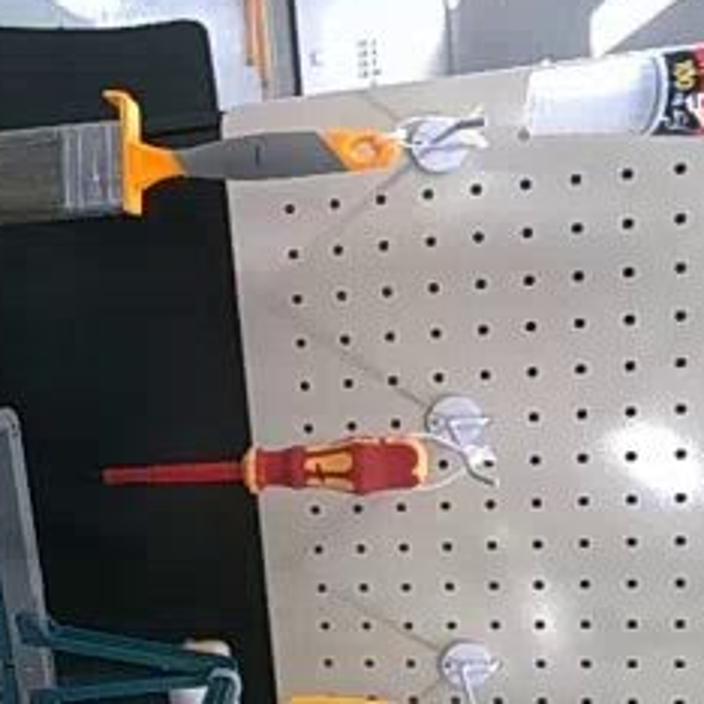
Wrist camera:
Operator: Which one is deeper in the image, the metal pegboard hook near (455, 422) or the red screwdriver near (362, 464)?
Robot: the metal pegboard hook
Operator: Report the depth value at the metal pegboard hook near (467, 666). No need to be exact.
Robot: 448 millimeters
